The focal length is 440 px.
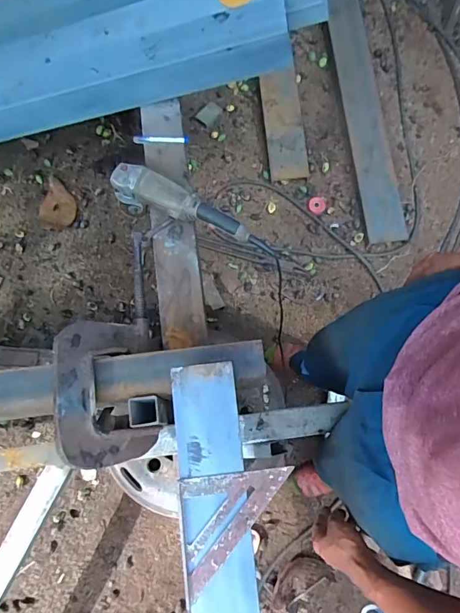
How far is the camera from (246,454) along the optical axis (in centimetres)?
87.6

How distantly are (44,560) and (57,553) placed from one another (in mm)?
40

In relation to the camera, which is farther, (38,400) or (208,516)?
(38,400)

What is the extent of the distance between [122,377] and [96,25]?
2.843 feet

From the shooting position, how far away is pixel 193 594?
61.9cm

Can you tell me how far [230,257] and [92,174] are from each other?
578 millimetres

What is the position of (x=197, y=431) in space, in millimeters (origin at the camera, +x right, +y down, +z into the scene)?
(-50, 196, 677)

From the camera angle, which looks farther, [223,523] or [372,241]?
[372,241]

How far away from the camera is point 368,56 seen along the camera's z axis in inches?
67.91

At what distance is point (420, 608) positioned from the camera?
1.391 feet

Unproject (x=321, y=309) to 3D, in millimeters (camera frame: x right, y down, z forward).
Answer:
(305, 12, 1452)

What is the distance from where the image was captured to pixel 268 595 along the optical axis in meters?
1.22

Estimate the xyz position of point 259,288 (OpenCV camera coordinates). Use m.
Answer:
(0.100, -0.057, 1.472)

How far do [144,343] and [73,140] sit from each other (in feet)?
3.63

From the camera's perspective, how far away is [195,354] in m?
0.80

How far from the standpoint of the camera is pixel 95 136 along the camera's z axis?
1661 millimetres

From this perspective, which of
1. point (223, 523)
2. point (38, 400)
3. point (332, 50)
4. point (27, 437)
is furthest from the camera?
point (332, 50)

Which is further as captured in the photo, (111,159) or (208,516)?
(111,159)

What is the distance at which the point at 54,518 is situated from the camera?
4.225 feet

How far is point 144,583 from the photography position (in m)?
1.24

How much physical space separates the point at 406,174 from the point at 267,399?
0.99m

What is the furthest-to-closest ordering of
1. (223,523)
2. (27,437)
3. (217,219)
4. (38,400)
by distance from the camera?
(27,437) > (217,219) > (38,400) > (223,523)

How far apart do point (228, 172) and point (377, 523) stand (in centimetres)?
130.8
